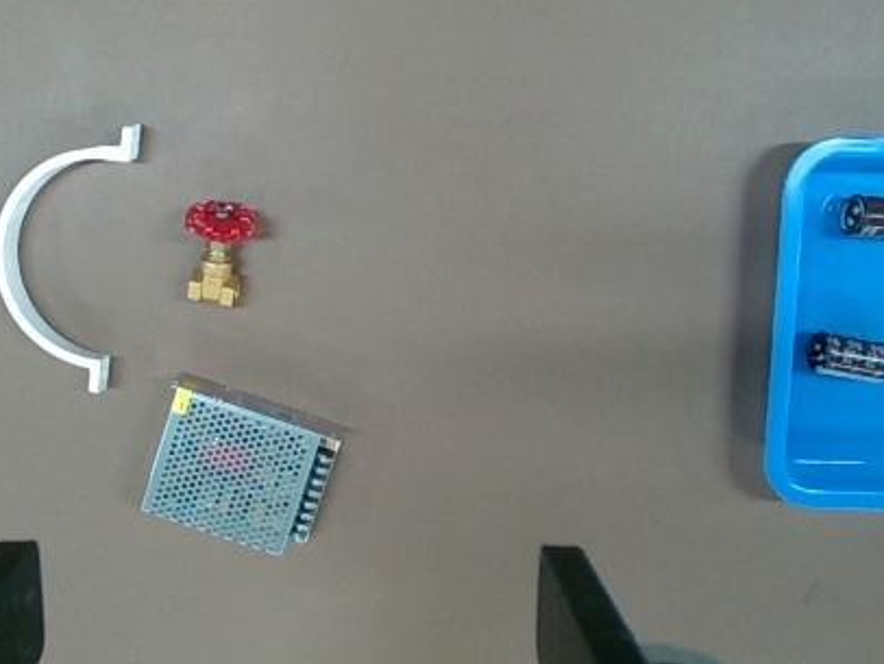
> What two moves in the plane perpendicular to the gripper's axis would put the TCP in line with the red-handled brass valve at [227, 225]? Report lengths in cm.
7.1 centimetres to the left, 5.8 centimetres up
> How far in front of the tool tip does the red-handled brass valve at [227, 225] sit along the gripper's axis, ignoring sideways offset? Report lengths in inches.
17.0 inches
